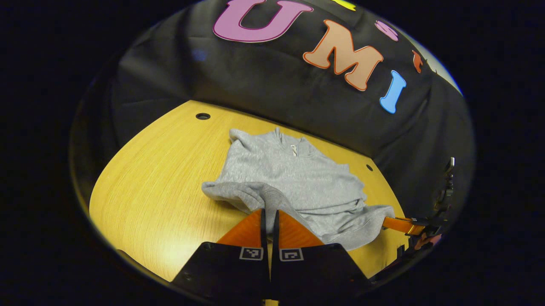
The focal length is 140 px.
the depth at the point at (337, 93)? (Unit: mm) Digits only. 453
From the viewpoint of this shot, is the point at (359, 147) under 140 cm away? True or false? True
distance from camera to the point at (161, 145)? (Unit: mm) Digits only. 250
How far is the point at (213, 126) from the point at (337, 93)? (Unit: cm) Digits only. 49.0
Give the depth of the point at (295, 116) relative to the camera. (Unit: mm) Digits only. 533
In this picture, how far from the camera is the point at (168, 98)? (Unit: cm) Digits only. 39.2
